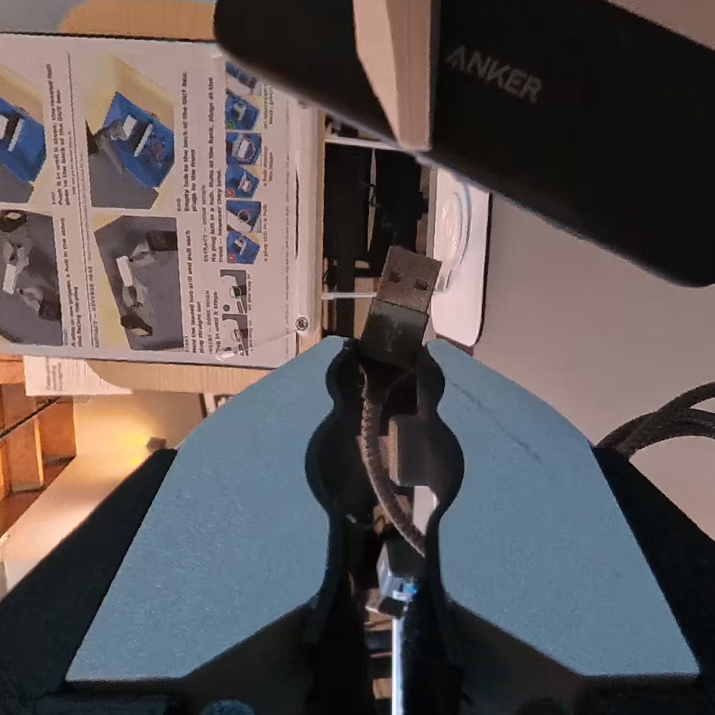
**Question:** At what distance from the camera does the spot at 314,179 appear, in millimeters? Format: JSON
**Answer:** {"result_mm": 552}

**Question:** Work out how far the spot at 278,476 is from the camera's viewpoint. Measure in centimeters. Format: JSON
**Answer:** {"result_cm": 8.9}

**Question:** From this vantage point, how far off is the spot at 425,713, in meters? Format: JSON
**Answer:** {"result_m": 0.121}

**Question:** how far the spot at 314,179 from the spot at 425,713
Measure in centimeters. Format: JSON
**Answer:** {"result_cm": 49.0}

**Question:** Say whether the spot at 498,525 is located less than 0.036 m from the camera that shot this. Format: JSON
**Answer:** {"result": false}

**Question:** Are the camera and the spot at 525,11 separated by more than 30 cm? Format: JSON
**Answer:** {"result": false}

